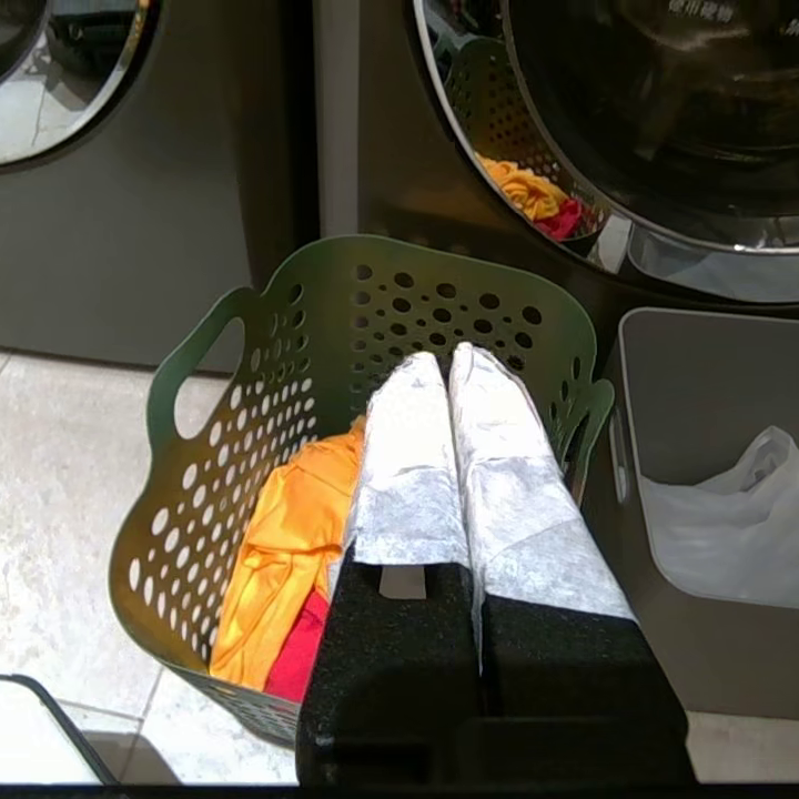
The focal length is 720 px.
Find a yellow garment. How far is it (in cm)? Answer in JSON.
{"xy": [534, 195], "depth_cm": 57.9}
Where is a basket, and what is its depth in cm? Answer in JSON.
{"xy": [371, 297], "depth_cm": 67.2}
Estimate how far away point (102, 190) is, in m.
0.687
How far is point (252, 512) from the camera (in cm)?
66.6
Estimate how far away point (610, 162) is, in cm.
54.8
